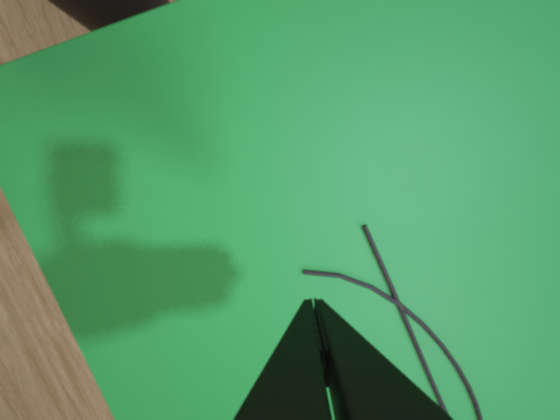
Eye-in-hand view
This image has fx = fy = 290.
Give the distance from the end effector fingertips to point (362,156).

about 5 inches

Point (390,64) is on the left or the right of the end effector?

right

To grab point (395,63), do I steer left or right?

right

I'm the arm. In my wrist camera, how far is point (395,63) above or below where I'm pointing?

5 inches up

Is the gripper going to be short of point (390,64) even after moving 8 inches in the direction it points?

no

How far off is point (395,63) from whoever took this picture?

about 7 inches

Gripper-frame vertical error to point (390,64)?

5 inches up

